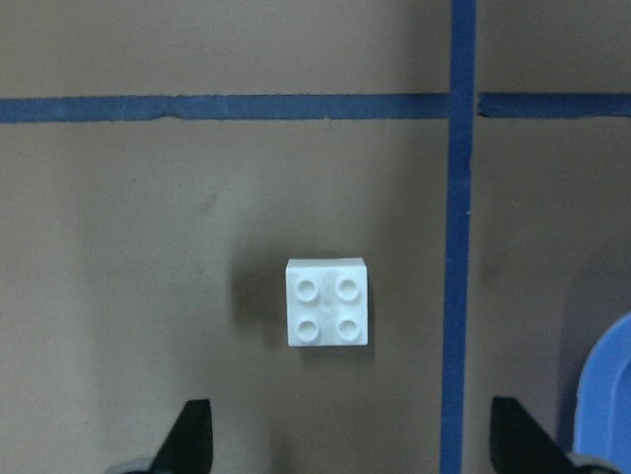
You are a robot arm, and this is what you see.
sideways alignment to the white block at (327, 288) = 9 mm left
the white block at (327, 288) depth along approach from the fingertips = 22 mm
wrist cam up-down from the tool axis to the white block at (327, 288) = 36 mm up
